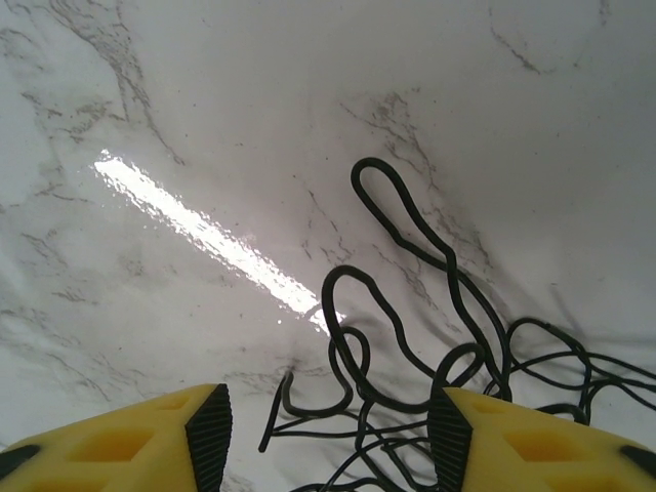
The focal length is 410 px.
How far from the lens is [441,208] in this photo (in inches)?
5.13

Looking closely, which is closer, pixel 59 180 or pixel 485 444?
pixel 485 444

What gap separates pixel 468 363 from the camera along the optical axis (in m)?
0.152

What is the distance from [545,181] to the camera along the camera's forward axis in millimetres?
125

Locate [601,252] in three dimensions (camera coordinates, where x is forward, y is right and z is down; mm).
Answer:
(133, 90, 1)

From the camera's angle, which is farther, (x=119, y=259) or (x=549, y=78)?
(x=119, y=259)

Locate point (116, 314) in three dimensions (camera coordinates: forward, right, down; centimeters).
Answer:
(15.3, -8.0, 2.5)

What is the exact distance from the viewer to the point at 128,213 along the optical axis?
137mm

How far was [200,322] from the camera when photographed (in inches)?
5.98

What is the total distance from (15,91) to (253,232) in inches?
3.32

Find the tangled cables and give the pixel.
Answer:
[398,326]

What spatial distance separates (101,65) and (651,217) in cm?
17.6

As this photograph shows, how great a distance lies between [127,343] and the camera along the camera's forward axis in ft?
0.517

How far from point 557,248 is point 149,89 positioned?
0.456ft

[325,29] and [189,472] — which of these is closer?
[189,472]

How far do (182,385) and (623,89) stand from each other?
0.598ft

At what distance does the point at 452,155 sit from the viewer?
124 millimetres

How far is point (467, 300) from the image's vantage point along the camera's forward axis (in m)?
0.142
